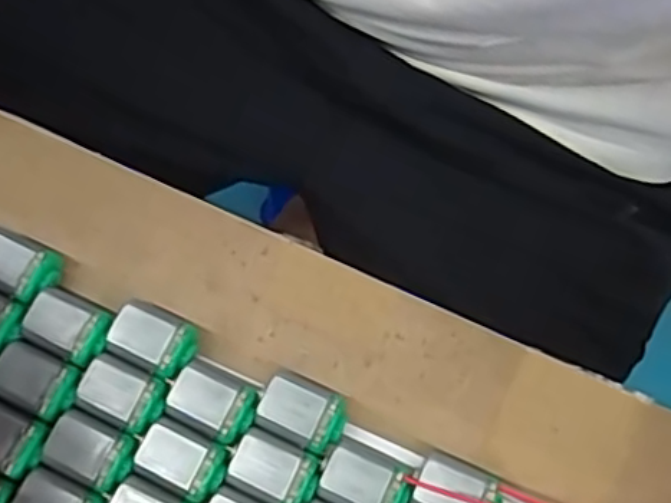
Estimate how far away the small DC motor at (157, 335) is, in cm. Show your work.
Opposite edges: (113, 319), (192, 358)
True span: about 2.9 cm
Span in the image = sqrt((192 - 113)^2 + (358 - 319)^2) = 88 px
Focal length: about 810 px
Depth = focal length * true span / span in the image = 810 * 2.9 / 88 = 26.7 cm
